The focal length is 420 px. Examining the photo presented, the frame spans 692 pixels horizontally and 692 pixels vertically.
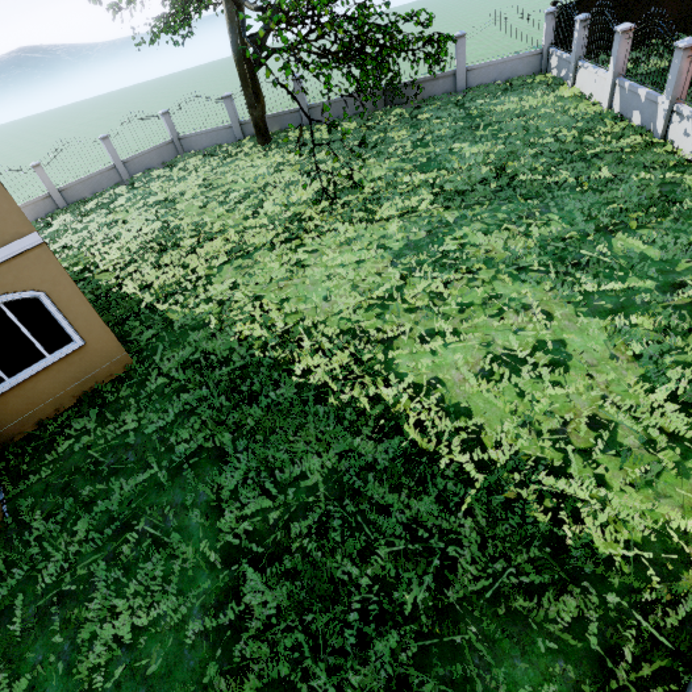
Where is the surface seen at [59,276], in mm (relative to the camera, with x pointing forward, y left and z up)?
(7846, 5527, 1331)

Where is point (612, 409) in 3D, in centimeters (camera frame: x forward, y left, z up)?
(626, -382, -92)

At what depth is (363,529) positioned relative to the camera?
229 inches

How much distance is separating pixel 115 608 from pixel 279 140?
816 inches

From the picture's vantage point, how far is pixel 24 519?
672 cm

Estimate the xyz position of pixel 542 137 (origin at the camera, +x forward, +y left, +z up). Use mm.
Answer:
(14348, -6432, 6855)

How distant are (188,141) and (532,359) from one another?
75.8 feet

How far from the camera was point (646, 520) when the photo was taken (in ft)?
16.6

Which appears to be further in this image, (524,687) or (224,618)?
(224,618)

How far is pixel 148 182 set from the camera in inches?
821

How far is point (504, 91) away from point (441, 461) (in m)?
19.3

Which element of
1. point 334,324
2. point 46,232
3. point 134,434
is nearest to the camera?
point 134,434

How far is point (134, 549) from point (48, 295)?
16.7ft

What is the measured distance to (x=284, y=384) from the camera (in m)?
8.10

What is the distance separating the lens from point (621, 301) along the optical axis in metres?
8.03

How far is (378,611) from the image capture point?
5.07 metres

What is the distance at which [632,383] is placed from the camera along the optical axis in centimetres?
654

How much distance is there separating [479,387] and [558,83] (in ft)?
55.4

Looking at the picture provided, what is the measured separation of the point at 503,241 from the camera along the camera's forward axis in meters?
10.1

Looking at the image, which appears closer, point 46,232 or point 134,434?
point 134,434

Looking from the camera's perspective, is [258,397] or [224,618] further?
[258,397]

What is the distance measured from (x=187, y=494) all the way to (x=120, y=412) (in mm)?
2964

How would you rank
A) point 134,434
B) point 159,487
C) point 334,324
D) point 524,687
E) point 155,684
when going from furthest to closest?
point 334,324, point 134,434, point 159,487, point 155,684, point 524,687
